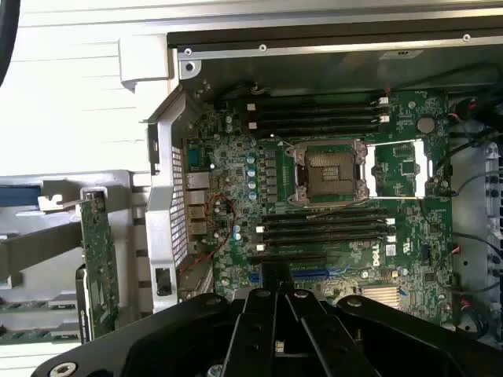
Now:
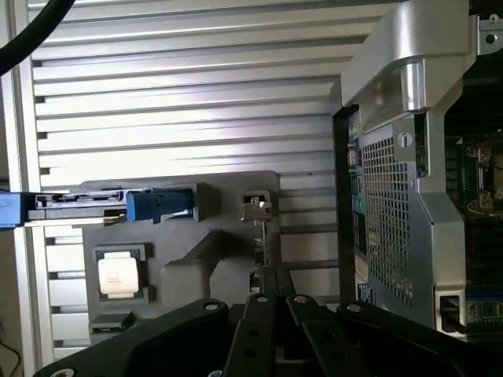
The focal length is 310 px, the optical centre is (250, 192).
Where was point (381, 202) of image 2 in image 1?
hidden
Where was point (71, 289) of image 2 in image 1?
out of view
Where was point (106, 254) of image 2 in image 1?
out of view
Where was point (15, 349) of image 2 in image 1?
out of view
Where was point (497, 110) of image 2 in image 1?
[310, 116]
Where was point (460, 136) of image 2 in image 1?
[279, 138]
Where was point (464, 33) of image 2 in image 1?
[164, 62]
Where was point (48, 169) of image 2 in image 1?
out of view
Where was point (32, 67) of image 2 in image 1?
out of view
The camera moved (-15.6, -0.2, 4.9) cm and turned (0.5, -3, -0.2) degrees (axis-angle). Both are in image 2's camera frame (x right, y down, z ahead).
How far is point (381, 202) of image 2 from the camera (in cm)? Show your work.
Match in image 1: hidden, so can't triangulate
Depth by eye: about 23.5 cm
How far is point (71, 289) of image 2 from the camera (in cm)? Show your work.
Match in image 1: out of view, so can't triangulate
Depth by eye: about 35.0 cm
